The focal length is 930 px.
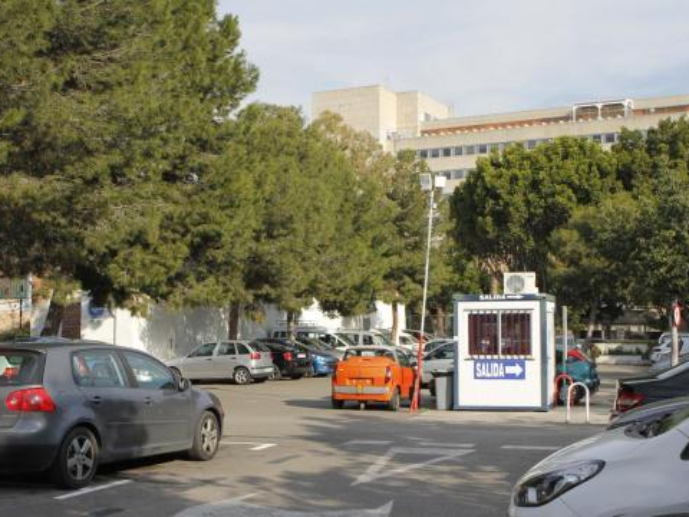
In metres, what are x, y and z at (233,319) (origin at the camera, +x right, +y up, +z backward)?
(-4.63, -2.54, -39.09)

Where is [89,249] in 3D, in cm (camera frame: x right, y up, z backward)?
(-664, 24, -2456)

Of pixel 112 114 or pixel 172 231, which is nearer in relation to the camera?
pixel 112 114

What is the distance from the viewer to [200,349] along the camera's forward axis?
31499 mm

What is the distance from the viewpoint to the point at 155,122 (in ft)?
75.3

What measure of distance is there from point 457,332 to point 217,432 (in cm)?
900

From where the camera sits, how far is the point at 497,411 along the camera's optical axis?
66.0 feet

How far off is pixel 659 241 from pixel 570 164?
21407mm

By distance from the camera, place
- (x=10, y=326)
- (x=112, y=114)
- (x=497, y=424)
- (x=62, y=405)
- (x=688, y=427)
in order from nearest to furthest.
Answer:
(x=688, y=427) < (x=62, y=405) < (x=497, y=424) < (x=112, y=114) < (x=10, y=326)

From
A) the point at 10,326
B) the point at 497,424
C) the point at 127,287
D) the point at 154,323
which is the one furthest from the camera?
the point at 10,326

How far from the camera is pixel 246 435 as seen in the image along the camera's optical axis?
15.3 metres

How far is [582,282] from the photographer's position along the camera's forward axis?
4450cm

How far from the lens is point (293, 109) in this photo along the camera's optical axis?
4143 centimetres

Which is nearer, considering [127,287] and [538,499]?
[538,499]

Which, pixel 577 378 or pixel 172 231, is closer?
pixel 577 378

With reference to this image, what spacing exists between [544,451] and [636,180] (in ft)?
123

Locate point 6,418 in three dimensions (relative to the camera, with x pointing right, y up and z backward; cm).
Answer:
(-344, -163, -963)

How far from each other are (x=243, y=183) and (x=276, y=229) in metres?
6.33

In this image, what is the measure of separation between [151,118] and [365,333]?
71.1 feet

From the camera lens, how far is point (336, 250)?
42966 mm

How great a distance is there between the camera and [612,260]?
34.4m

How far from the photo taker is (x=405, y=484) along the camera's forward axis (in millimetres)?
10360

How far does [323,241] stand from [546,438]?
26.5 metres
